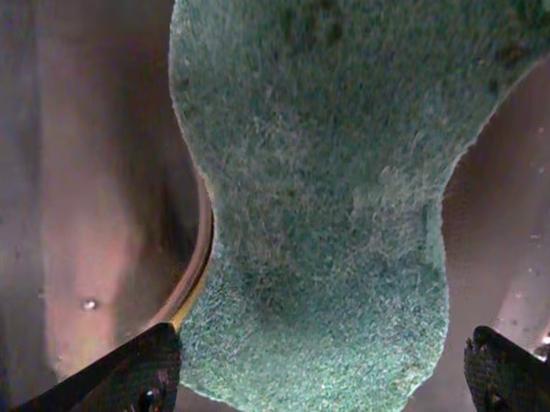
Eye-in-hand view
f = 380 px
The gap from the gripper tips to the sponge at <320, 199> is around 40 millimeters.
